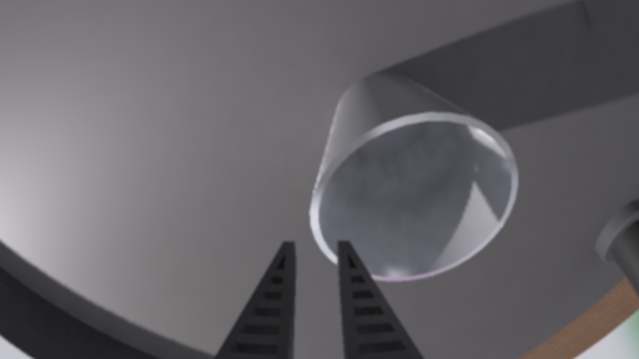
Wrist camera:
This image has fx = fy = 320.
### Would the gripper still be short of the cup after advancing 3 centimetres in the direction it points?
Yes

### How far does the spot at (x=587, y=43) sit from the gripper fingertips? A rough figure will do. Write numbers in words.
Twenty-four centimetres

### Does reaching the cup mean moving the hand left or right?
Right

### Measure the gap from the fingertips to the spot at (x=219, y=69). A rough figure will do. Write numbers in words.
Twelve centimetres

